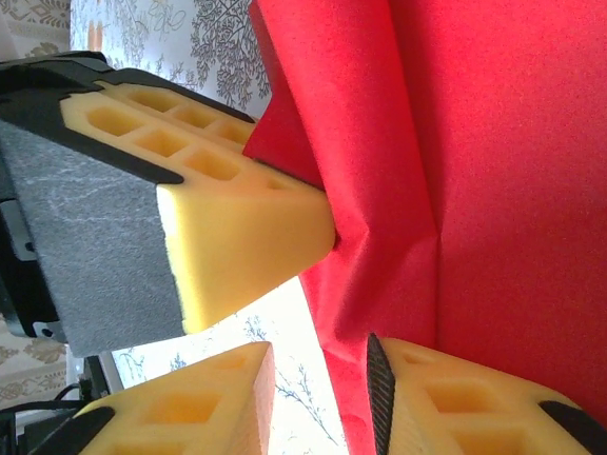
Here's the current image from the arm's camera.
Input: What's the depth to the red sheet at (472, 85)?
Output: Around 79 mm.
Input: Horizontal alignment with the red sheet requires moving which way, left or right?
Output: Hmm, right.
Input: How should the TCP move vertically in its camera image, up or down, to point straight at the red sheet?
Output: Should be up.
